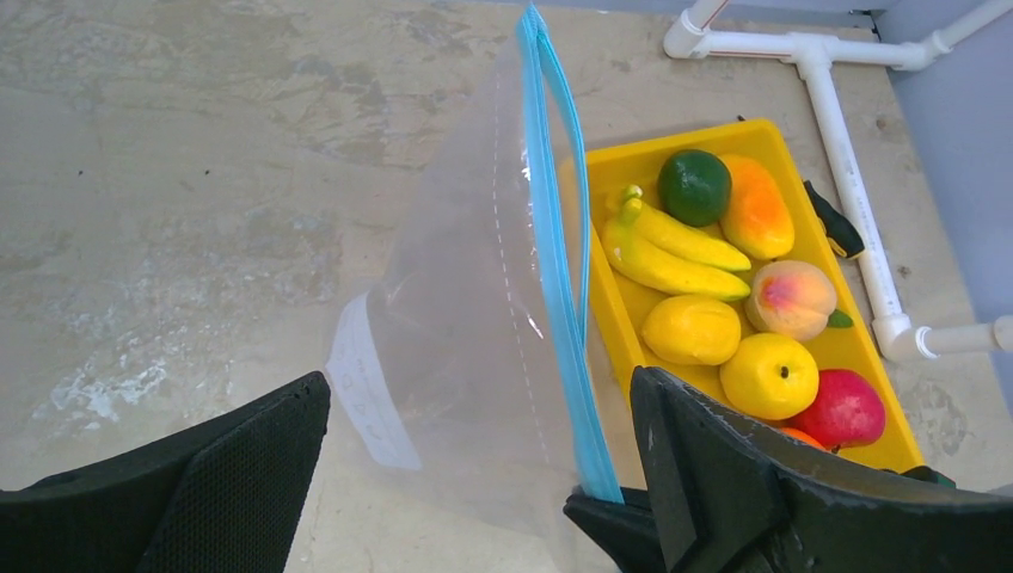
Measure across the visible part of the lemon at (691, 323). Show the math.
Real size: about 6.0 cm
Opposite edges: (691, 295), (691, 364)
Apparent size = 364 - 295 = 69 px
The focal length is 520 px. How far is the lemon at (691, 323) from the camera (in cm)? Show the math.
Depth = focal length * real size / apparent size = 520 * 6.0 / 69 = 45.2 cm
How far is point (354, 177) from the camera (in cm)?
43.9
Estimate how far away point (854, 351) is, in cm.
47.2
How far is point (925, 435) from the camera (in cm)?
54.6
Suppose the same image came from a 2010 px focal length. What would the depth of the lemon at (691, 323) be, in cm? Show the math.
Depth = focal length * real size / apparent size = 2010 * 6.0 / 69 = 174.8 cm
